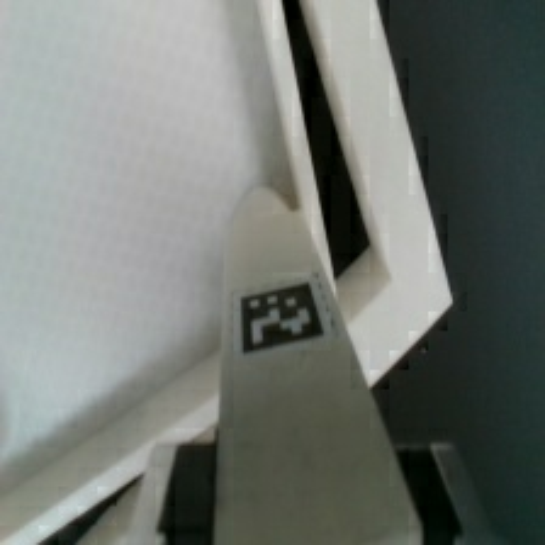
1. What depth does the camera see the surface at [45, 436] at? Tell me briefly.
188 millimetres from the camera.
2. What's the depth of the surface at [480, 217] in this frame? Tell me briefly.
Approximately 191 millimetres.
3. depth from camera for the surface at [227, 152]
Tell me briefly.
Roughly 172 millimetres from the viewpoint.
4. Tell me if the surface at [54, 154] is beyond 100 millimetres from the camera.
yes
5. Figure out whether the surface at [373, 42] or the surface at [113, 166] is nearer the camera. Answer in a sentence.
The closer one is the surface at [373, 42].
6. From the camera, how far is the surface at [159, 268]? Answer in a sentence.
It's about 179 millimetres away.
